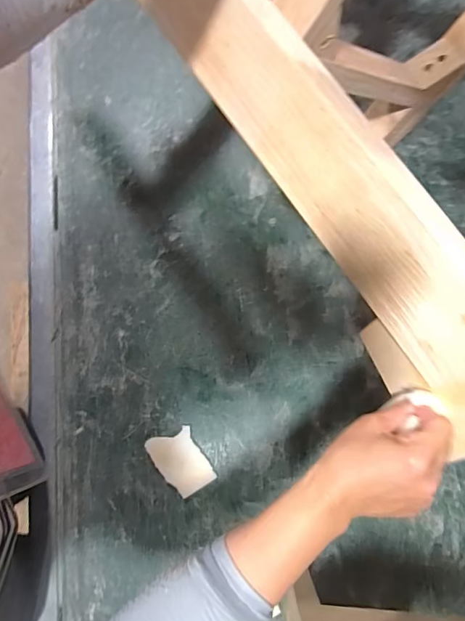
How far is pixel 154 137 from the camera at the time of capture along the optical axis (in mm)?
815

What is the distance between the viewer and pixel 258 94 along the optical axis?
0.37 m

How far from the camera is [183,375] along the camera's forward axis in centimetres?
71.1

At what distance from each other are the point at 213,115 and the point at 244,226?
0.22m

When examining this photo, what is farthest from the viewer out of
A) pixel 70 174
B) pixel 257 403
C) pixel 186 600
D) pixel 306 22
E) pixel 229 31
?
pixel 70 174

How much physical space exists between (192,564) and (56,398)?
468 millimetres

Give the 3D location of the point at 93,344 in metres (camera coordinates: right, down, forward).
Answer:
(-0.231, 0.061, 0.731)

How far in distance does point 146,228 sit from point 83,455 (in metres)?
0.39

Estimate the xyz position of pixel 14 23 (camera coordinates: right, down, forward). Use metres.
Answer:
(-0.112, -0.145, 0.238)

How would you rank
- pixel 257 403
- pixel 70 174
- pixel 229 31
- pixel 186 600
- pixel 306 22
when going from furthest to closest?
pixel 70 174, pixel 257 403, pixel 306 22, pixel 229 31, pixel 186 600

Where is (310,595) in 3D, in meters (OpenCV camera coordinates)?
(0.098, 0.356, 0.519)

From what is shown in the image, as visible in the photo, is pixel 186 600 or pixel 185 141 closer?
pixel 186 600

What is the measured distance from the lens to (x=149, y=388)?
0.71 m

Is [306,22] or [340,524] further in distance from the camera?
[306,22]

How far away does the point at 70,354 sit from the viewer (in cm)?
72.7

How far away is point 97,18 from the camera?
907mm

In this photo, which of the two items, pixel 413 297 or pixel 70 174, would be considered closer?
pixel 413 297

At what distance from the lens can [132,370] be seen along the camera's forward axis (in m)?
0.72

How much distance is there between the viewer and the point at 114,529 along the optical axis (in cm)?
66.2

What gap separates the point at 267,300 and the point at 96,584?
0.51m

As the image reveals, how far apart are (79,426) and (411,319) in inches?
22.02

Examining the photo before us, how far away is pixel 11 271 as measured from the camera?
5.288 feet

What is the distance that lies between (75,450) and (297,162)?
22.17 inches
